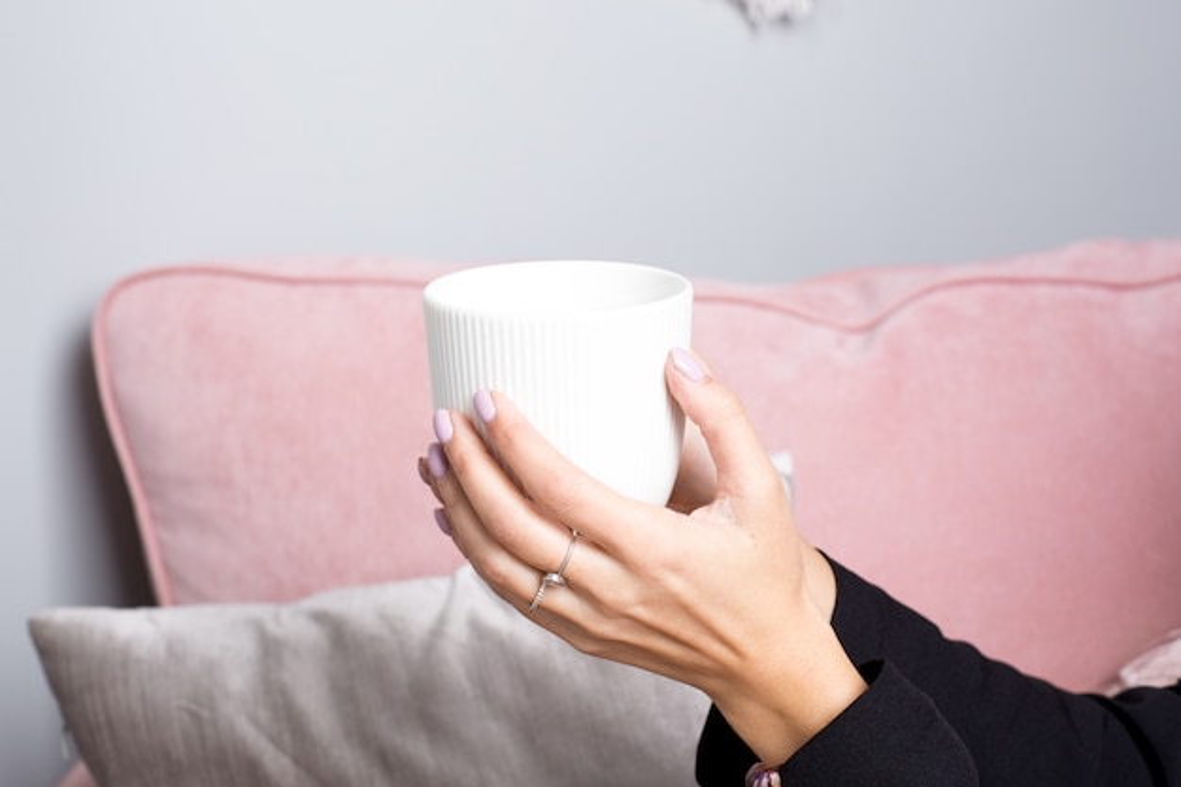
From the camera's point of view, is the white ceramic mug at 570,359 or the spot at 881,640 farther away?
the spot at 881,640
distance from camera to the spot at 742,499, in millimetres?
639 mm
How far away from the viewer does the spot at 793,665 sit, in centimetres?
66.4 cm
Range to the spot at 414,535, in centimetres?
88.5 cm
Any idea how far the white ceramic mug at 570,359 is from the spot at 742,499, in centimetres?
8.4 cm
